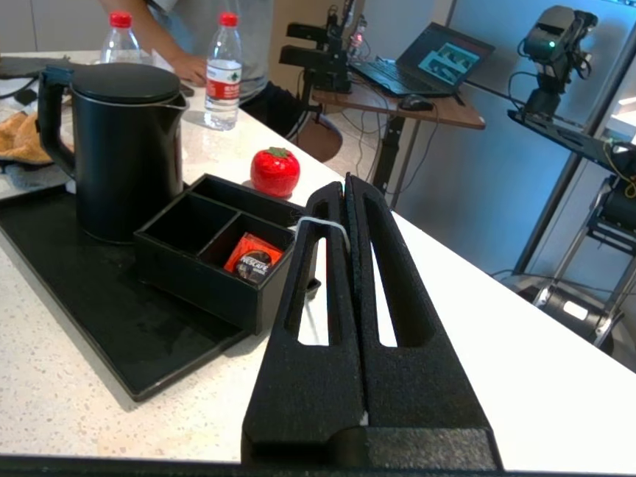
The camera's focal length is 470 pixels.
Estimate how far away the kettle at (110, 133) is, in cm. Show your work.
Physical span ≈ 21.2 cm
Opposite edges: (106, 241), (114, 64)
Apparent span = sqrt((114 - 106)^2 + (241 - 64)^2) = 177 px
Depth = focal length * physical span / apparent span = 470 * 21.2 / 177 = 56.3 cm
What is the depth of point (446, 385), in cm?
7.3
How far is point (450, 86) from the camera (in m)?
1.447
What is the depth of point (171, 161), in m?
0.563
